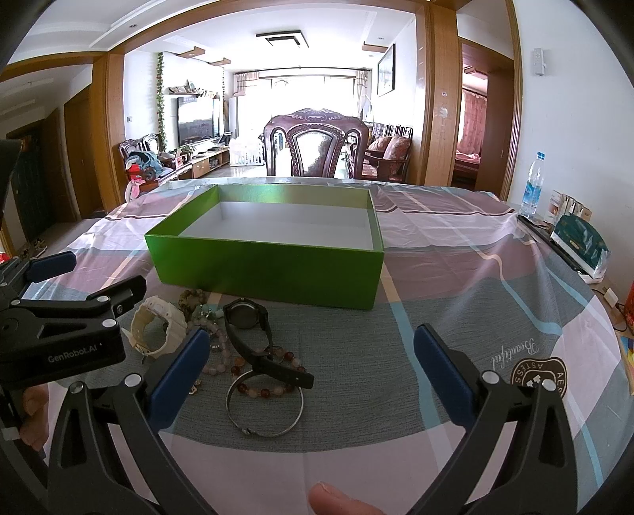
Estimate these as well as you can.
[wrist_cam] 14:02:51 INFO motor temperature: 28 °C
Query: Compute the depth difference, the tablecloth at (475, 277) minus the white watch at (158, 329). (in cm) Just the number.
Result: 9
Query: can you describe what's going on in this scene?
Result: a gripper is held over a table covered with a plaid cloth, with a few watches and bracelets lying next to an open box. a water bottle and some other items sit along the right side of the table. behind it there's a carved wooden chair and a bright living room with a tv and wooden furniture.
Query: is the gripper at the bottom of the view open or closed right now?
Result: it's open
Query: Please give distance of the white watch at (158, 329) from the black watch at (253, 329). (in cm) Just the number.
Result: 11
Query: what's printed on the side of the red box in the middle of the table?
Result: the box on the table is green, not red, and its visible sides look plain.
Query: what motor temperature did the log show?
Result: 28 °C
